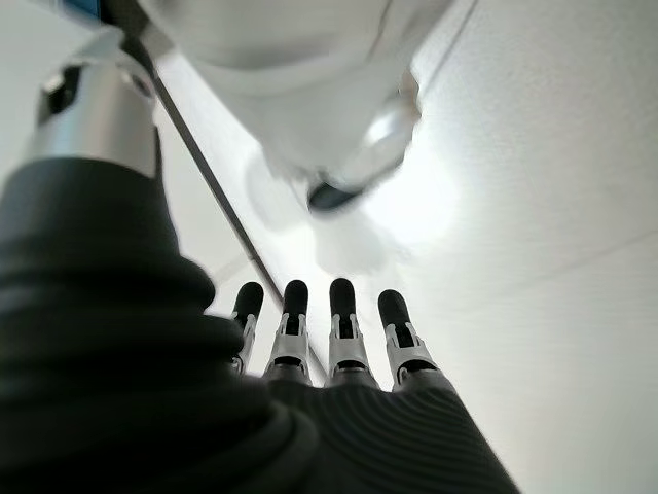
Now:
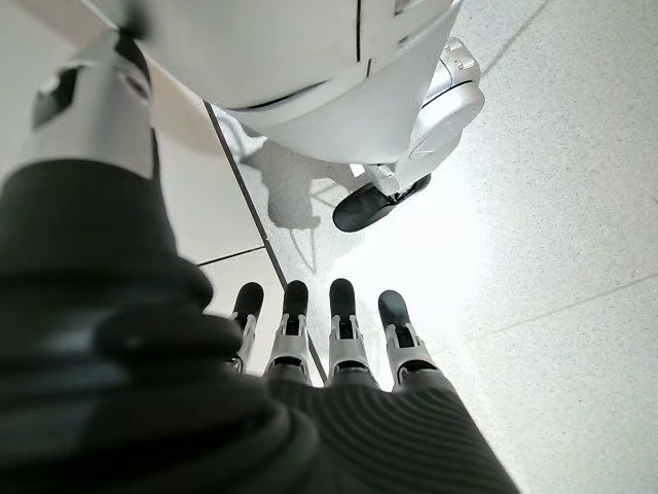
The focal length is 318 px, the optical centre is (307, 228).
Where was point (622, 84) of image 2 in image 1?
[582, 74]
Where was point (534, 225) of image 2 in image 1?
[491, 216]
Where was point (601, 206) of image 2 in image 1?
[554, 195]
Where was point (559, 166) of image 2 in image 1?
[517, 159]
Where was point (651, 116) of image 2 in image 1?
[608, 106]
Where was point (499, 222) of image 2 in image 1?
[459, 215]
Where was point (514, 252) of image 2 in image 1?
[473, 241]
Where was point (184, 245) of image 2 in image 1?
hidden
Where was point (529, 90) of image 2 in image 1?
[491, 83]
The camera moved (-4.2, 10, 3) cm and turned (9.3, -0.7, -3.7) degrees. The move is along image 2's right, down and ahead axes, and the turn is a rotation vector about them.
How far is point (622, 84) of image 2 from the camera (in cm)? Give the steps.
Match in image 1: (582, 74)
Lens distortion: too large to triangulate
Estimated depth ≈ 52.6 cm
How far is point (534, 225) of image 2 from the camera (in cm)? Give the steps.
Match in image 1: (491, 216)
Lens distortion: too large to triangulate
Estimated depth ≈ 55.1 cm
